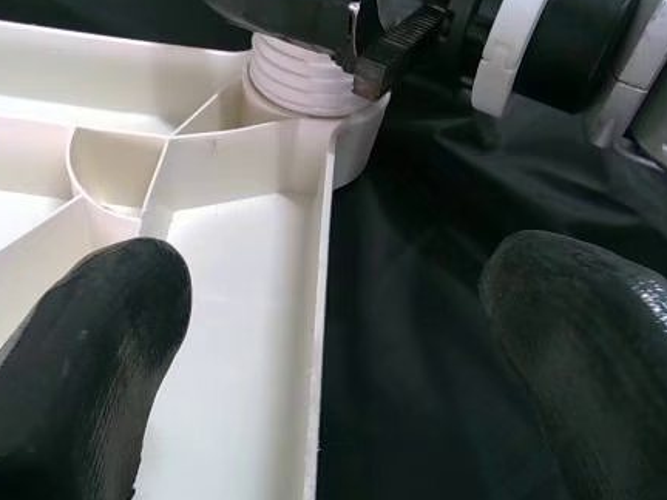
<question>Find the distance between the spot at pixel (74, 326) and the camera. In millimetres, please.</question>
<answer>Approximately 68 millimetres</answer>
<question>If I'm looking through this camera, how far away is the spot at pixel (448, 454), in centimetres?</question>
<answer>Approximately 18.2 centimetres</answer>
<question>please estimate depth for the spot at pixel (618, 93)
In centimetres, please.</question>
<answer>Approximately 17.1 centimetres</answer>
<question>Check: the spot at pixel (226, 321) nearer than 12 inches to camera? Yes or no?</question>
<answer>Yes</answer>
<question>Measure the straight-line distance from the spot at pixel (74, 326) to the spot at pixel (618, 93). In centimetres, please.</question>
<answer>Approximately 15.5 centimetres</answer>
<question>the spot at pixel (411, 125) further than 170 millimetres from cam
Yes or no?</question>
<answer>Yes</answer>
